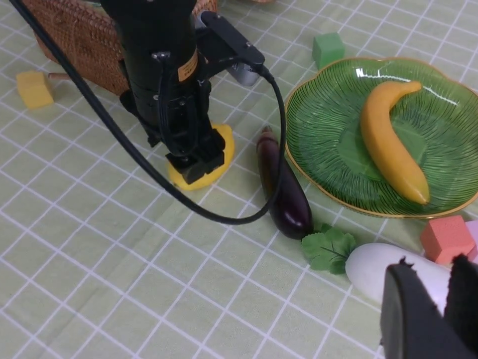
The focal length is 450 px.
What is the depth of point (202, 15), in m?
0.423
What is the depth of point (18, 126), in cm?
59.9
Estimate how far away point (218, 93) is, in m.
0.625
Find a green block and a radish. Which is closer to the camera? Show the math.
Green block: at (328, 49), depth ~ 62.1 cm
Radish: at (374, 265), depth ~ 42.5 cm
Depths: 42.5 < 62.1
Answer: radish
